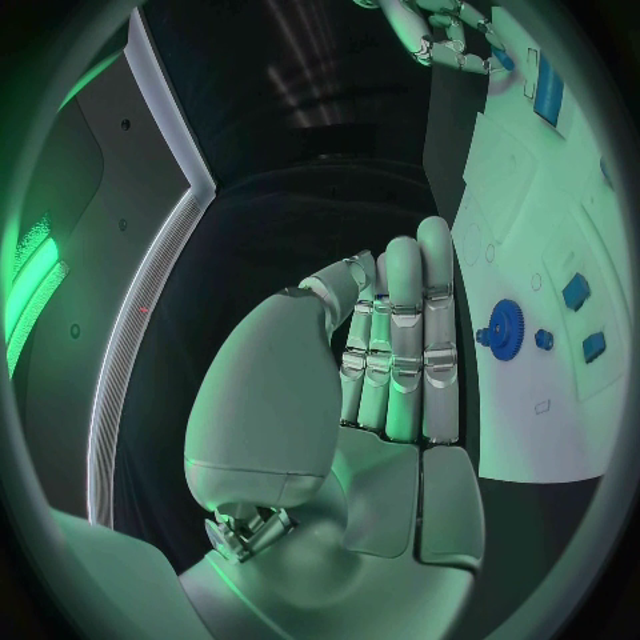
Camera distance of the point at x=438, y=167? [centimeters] 40.9
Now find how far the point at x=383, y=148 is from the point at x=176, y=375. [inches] 62.9
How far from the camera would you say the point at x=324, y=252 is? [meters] 0.668
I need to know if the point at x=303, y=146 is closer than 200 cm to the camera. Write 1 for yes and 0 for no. 1
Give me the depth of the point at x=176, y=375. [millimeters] 666
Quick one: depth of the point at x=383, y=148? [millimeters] 975
